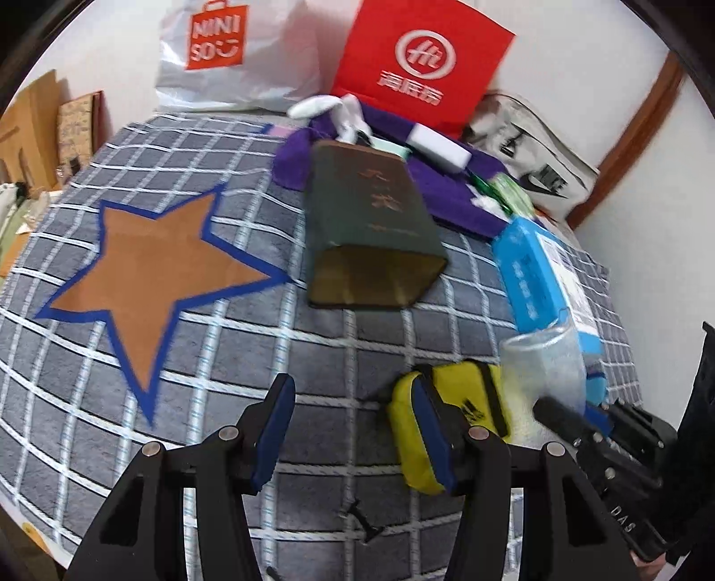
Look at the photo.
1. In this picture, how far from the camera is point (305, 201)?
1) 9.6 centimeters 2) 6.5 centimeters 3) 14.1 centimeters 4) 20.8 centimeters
4
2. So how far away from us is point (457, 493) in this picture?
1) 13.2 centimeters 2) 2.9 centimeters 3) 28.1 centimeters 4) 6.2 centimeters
4
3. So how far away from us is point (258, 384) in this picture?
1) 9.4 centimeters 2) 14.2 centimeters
2
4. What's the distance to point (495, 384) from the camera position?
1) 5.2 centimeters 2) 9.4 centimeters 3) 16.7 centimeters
3
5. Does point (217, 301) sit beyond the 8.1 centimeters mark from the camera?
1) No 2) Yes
2
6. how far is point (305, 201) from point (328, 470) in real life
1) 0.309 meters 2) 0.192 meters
2
